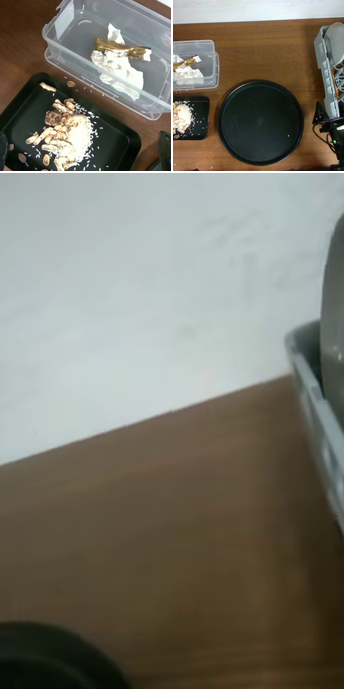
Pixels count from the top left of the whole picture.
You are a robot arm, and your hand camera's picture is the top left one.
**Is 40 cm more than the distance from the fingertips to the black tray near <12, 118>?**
Yes

